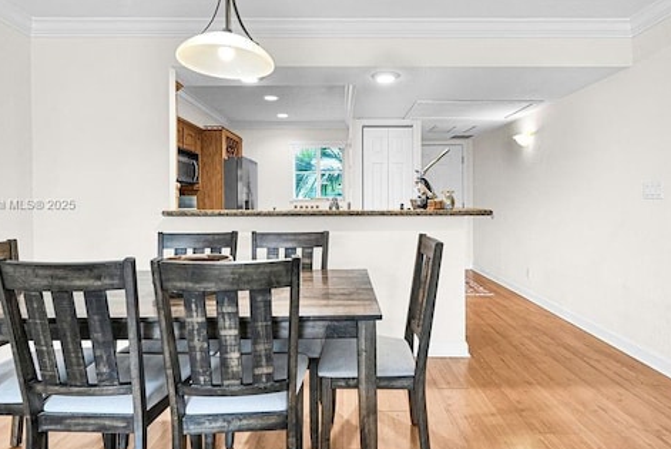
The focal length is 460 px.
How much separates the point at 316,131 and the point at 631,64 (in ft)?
15.3

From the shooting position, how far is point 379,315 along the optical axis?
5.27ft

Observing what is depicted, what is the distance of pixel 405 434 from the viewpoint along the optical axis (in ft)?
7.49

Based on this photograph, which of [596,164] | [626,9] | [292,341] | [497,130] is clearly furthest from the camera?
[497,130]

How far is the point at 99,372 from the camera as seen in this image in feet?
4.99

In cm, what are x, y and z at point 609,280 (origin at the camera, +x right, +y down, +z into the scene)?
(218, 44, 365)

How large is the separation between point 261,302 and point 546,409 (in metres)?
1.89

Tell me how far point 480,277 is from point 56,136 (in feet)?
17.8

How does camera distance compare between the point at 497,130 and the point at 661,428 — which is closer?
the point at 661,428

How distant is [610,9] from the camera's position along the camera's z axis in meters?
3.01

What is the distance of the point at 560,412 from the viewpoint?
2.47 m

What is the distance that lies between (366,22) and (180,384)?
2.67 m

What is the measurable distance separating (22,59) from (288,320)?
2.99 meters

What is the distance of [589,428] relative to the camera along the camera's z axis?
7.58 ft

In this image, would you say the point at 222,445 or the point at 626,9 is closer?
the point at 222,445

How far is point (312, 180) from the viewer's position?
23.8 ft

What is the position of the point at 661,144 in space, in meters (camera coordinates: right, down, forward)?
(2.18, -0.54, 3.01)

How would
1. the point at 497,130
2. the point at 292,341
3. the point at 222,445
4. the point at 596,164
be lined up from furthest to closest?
the point at 497,130 > the point at 596,164 > the point at 222,445 > the point at 292,341

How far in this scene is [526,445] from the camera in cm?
216

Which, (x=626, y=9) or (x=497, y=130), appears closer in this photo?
(x=626, y=9)

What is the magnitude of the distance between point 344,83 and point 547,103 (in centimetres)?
229

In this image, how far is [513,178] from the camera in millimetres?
5673

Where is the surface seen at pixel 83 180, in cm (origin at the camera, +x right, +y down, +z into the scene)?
(-182, -32, 335)
